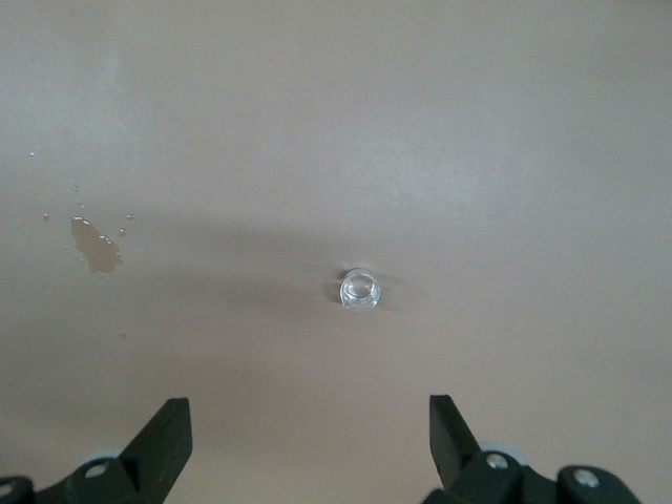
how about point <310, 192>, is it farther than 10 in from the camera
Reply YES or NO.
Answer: YES
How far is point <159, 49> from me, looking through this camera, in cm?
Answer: Maybe 54.5 cm.
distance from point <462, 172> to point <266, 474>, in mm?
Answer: Estimated: 535 mm.
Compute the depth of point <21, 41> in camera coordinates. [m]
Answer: The depth is 0.551 m.
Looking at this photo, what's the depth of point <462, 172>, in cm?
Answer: Somewhere near 55.0 cm.
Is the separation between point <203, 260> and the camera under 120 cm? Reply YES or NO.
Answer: YES
